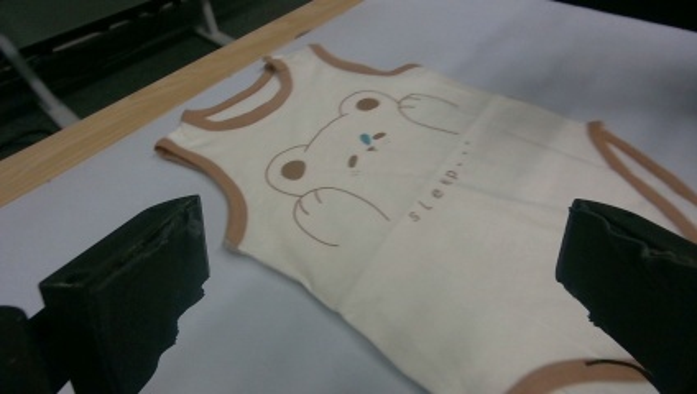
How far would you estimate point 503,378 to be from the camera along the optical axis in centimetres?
19.6

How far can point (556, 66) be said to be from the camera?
395 mm

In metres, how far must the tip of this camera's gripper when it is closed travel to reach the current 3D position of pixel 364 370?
0.127

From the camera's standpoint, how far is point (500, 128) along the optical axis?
32.9cm

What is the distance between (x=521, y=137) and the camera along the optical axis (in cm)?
32.1

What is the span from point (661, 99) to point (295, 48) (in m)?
0.398

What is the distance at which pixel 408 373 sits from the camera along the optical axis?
0.199 meters

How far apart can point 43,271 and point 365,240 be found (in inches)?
9.00

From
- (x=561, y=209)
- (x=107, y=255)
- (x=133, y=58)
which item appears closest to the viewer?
(x=107, y=255)

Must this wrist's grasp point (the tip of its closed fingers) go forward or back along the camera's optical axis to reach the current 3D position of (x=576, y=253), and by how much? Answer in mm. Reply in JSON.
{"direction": "back", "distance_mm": 35}

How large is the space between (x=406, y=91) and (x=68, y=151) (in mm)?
354

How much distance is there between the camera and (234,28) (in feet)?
6.028

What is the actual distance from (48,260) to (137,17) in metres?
2.113

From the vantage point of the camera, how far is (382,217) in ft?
0.880

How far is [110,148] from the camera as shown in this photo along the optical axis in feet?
1.089

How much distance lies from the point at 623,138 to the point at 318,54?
0.324 m

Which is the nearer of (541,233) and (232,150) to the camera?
(541,233)

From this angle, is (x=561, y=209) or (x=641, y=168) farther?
(x=641, y=168)

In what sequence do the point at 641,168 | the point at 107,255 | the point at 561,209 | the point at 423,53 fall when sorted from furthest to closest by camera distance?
the point at 423,53, the point at 641,168, the point at 561,209, the point at 107,255

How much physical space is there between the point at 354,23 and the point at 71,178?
0.371 metres

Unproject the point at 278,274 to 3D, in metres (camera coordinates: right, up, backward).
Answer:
(-0.047, -0.053, -0.242)

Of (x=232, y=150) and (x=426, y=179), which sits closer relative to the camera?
(x=426, y=179)

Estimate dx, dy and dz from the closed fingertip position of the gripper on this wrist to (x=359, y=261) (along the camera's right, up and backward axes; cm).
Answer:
(-0.2, -3.7, -13.2)

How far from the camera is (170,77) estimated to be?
447mm

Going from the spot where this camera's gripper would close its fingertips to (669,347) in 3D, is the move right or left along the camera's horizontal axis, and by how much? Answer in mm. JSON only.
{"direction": "right", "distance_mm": 46}

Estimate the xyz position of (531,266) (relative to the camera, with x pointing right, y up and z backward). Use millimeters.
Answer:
(123, -47, -239)

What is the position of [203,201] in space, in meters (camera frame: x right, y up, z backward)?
(-0.117, -0.003, -0.287)
